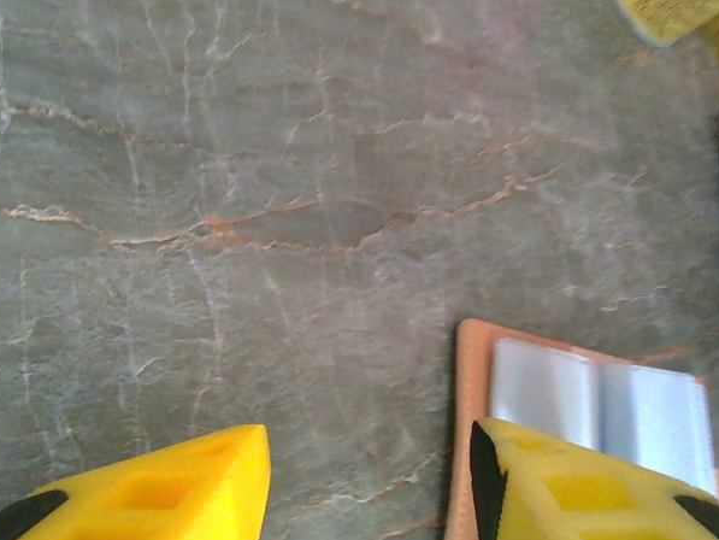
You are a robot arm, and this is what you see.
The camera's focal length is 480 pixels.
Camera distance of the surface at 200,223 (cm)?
13.3cm.
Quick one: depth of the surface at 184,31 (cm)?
14.1cm.
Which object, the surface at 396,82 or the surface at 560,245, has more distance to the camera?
The surface at 560,245.
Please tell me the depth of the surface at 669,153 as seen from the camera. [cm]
27.0cm.
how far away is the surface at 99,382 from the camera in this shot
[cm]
11.4cm.
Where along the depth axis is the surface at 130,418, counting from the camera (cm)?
11.6cm.
